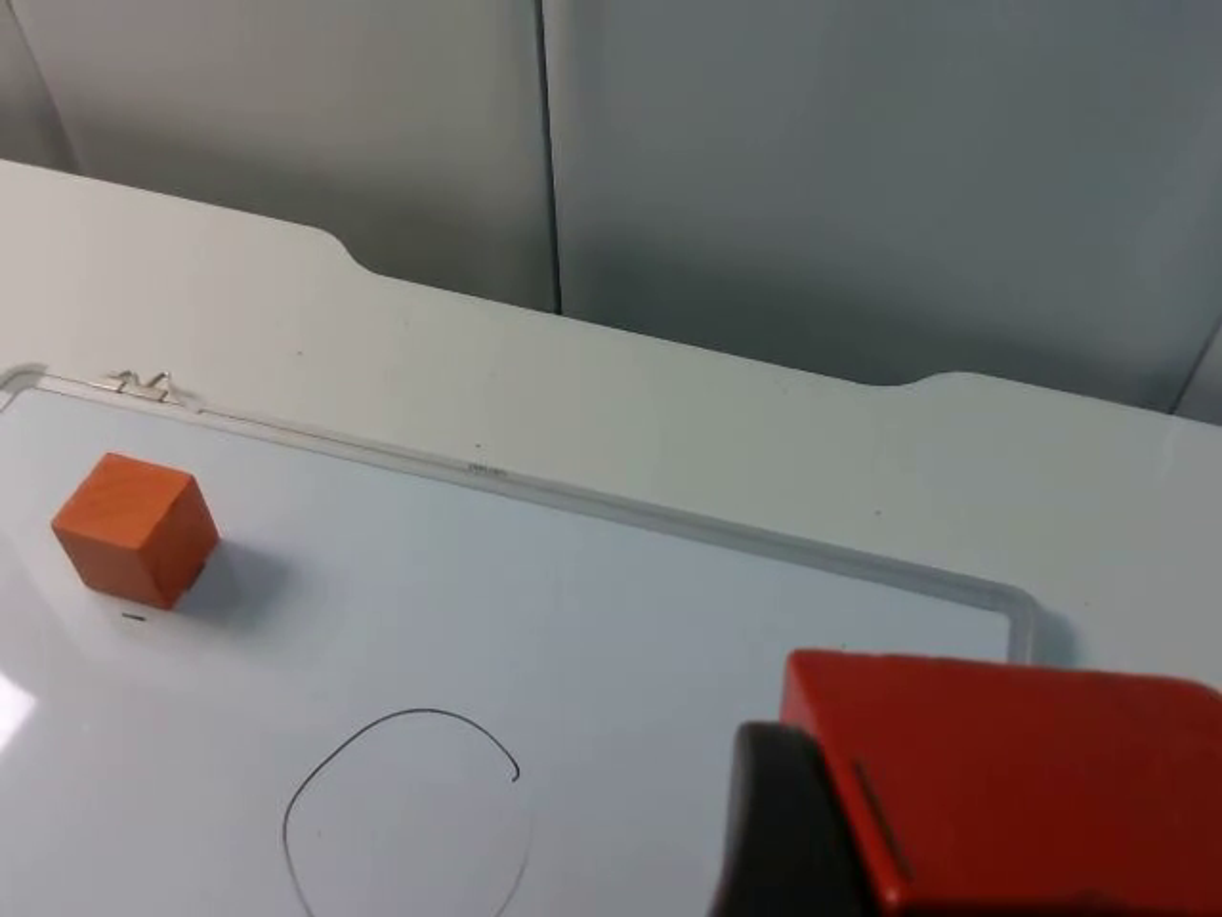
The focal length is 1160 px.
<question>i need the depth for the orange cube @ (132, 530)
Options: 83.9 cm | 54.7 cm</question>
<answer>54.7 cm</answer>
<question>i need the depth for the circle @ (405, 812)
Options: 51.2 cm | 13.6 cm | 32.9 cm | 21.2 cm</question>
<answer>51.2 cm</answer>
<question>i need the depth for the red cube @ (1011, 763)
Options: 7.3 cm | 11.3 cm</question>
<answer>11.3 cm</answer>
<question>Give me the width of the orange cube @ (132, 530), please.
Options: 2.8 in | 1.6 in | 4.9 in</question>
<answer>2.8 in</answer>
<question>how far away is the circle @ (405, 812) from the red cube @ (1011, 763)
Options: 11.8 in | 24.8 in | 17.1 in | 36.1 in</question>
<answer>17.1 in</answer>
